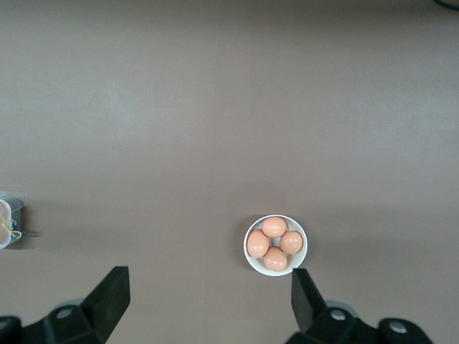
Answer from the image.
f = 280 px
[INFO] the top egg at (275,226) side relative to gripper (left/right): right
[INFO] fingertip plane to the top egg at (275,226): 0.340 meters
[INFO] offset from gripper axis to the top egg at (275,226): right by 0.095 meters and down by 0.078 meters
